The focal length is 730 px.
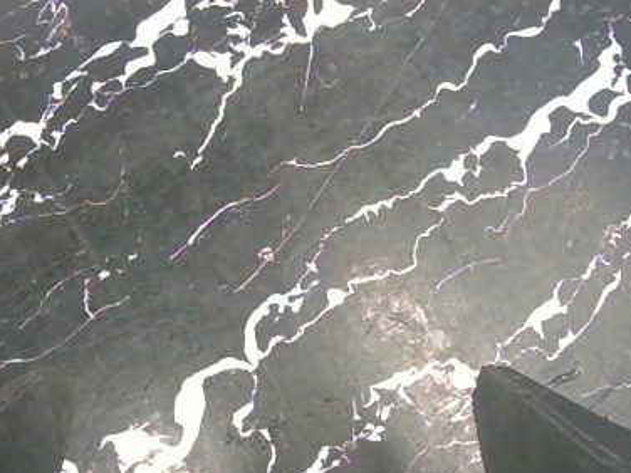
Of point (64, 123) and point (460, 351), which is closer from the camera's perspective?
point (460, 351)

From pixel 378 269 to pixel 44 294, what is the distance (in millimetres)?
135

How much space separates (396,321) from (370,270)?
22 millimetres

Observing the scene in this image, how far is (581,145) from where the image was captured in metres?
0.296

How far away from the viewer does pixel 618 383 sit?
271mm

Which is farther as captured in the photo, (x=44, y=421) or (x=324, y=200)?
(x=324, y=200)

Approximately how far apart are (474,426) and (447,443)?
0.46 inches

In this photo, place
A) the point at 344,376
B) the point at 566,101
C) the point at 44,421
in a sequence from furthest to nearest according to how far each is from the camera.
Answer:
the point at 566,101
the point at 344,376
the point at 44,421

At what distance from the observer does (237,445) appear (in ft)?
0.888

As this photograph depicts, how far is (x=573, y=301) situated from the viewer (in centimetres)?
28.0

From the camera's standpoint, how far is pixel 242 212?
0.968ft

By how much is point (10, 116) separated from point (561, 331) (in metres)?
0.243

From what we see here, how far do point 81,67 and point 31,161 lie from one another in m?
0.047

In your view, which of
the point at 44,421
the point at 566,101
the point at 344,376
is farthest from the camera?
the point at 566,101

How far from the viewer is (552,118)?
0.300 m

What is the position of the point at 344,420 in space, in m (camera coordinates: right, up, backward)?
(0.011, -0.070, -0.272)

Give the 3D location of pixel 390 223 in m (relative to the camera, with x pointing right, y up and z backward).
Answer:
(0.029, 0.005, -0.291)

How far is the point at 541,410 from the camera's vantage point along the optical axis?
0.112 meters

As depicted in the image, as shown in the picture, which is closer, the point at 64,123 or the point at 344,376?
the point at 344,376

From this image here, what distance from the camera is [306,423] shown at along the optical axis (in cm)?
27.2

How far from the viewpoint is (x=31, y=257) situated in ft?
0.964

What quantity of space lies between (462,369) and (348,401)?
45 millimetres

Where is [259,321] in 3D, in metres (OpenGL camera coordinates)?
(-0.022, -0.033, -0.283)
